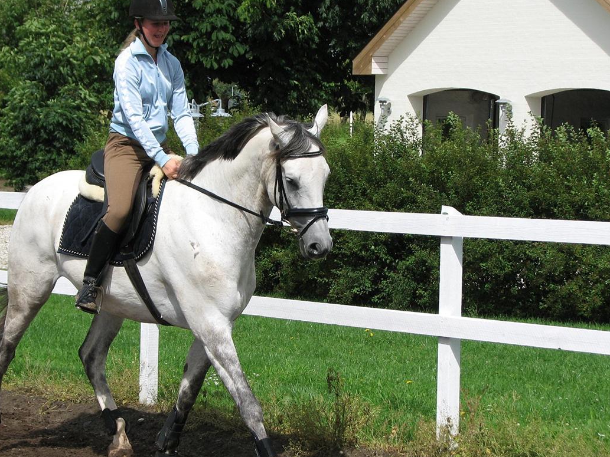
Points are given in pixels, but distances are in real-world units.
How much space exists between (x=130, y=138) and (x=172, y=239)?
0.84 meters

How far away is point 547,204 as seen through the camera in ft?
31.7

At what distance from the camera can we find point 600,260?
913 centimetres

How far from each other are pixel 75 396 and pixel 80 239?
2100mm

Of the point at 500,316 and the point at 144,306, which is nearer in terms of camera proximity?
the point at 144,306

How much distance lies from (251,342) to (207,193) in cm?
399

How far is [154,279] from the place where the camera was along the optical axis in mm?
5092

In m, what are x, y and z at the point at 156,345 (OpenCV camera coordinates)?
(-1.22, 0.96, 6.69)

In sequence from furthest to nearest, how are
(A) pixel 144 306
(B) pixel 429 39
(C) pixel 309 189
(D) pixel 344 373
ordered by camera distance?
(B) pixel 429 39 → (D) pixel 344 373 → (A) pixel 144 306 → (C) pixel 309 189

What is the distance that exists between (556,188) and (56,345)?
5829mm

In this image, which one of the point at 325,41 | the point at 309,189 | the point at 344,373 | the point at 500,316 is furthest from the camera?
the point at 325,41

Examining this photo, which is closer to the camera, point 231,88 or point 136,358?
point 136,358

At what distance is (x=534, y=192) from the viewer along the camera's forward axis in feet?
31.3

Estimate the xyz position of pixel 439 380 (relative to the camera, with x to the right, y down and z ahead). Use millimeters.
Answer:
(892, 1005, 5419)

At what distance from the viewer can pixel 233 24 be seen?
23.0 meters

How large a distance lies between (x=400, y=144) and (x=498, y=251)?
1890 mm

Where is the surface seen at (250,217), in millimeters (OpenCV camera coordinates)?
(-325, -66, 4841)

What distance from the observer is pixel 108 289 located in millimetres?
5325

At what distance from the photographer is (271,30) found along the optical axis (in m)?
22.2

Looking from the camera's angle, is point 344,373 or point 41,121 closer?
point 344,373

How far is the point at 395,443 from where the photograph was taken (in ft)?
18.0

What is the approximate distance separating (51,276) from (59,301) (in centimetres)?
580

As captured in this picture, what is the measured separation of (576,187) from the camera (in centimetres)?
939
